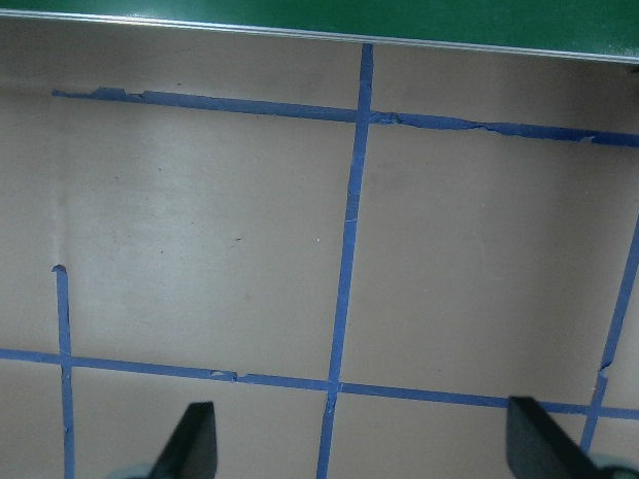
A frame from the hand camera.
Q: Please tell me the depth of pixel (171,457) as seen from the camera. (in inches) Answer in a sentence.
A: The distance from the camera to pixel (171,457) is 4.5in.
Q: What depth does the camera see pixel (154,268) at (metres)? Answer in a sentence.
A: Along the camera's viewing axis, pixel (154,268) is 0.416m out.
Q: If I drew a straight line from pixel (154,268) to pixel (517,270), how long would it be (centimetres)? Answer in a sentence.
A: The actual distance between pixel (154,268) and pixel (517,270) is close to 31.2cm.
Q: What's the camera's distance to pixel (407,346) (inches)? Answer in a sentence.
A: The distance between the lens and pixel (407,346) is 16.7in.
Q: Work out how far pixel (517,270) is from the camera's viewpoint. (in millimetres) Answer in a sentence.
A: From the lens, pixel (517,270) is about 402mm away.
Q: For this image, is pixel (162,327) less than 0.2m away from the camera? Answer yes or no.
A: no
